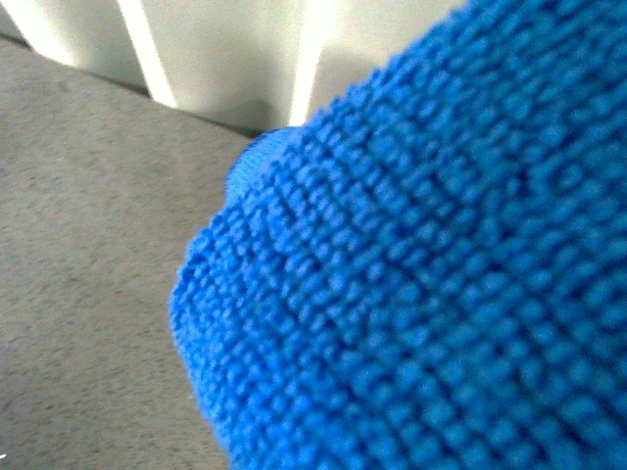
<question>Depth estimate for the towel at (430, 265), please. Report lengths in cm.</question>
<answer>~5.4 cm</answer>
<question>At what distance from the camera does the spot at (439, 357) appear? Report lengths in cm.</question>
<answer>~5.1 cm</answer>
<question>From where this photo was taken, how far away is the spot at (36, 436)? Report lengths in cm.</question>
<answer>~28.1 cm</answer>
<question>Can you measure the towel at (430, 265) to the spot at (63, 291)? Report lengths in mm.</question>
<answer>~352 mm</answer>
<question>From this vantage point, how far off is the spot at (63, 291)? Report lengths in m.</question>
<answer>~0.322 m</answer>
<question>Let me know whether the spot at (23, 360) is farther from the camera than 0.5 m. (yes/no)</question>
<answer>no</answer>
